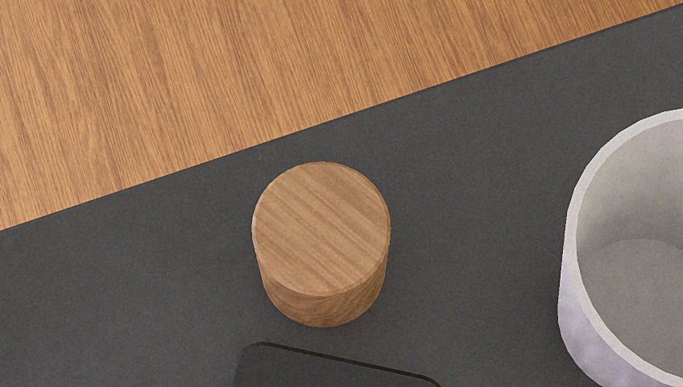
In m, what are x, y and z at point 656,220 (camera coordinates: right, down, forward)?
(0.103, 0.009, 0.438)

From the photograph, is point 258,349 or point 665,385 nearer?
point 665,385

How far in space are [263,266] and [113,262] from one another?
0.07 m

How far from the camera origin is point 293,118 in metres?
1.38

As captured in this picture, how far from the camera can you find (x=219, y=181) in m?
0.46

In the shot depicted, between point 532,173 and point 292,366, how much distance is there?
10.7 centimetres

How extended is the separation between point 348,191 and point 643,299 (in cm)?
11.1

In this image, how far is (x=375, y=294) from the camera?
44.0 cm

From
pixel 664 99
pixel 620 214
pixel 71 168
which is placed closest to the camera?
pixel 620 214

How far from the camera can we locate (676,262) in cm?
44.9

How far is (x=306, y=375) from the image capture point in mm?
434

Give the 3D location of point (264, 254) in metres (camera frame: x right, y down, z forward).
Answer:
(-0.023, 0.018, 0.402)

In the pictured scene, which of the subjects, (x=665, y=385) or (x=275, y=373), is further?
(x=275, y=373)

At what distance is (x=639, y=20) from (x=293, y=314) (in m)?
0.16

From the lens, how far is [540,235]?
45.6 cm

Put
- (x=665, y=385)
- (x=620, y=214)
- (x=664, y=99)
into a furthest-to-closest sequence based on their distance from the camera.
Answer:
(x=664, y=99)
(x=620, y=214)
(x=665, y=385)

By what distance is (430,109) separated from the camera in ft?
1.54

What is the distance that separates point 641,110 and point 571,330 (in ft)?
0.33

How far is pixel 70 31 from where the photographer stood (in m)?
1.41

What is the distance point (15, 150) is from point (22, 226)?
0.94m

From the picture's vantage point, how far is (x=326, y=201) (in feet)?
1.33

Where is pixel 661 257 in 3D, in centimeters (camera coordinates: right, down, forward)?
(10.7, 2.1, 45.0)

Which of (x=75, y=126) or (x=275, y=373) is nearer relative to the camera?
(x=275, y=373)
